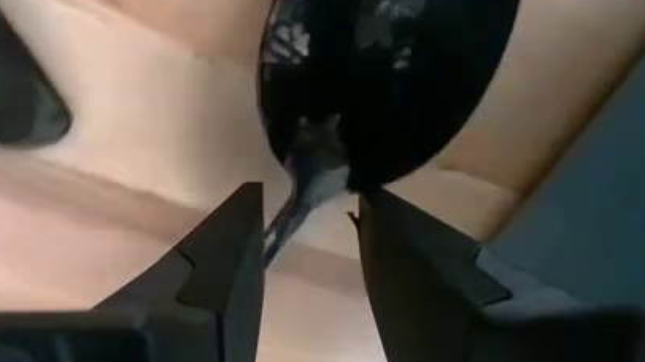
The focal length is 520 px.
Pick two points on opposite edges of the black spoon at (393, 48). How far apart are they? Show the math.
True size ≈ 4.5 cm
Edge pixels: (274, 4), (486, 83)
Apparent size = √((486 - 274)² + (83 - 4)²) = 226 px
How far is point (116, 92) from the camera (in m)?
0.105
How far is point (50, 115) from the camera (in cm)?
10.4
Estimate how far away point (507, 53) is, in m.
0.105
